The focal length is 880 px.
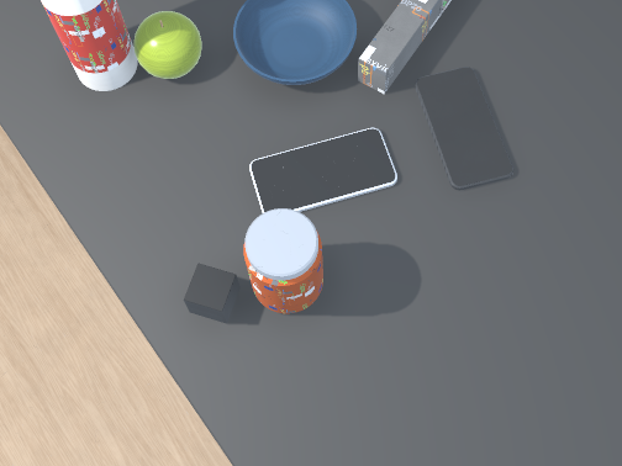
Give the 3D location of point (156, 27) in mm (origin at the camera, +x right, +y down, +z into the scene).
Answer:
(-178, -236, 1002)

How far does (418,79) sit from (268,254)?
0.327 metres

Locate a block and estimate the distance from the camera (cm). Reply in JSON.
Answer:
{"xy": [212, 292], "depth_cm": 90.9}

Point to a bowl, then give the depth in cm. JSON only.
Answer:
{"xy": [295, 32], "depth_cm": 107.7}

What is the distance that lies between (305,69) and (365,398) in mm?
399

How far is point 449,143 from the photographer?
1.006 metres

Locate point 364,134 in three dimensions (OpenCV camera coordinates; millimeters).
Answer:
(62, -113, 1014)

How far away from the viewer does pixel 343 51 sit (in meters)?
1.047

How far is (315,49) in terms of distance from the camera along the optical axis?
1067 millimetres

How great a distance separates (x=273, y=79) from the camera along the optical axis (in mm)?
1011

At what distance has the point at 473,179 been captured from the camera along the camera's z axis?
0.988 meters

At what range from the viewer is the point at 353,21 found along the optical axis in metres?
1.038

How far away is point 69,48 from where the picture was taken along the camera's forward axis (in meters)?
0.984

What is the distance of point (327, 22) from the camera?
1075 mm
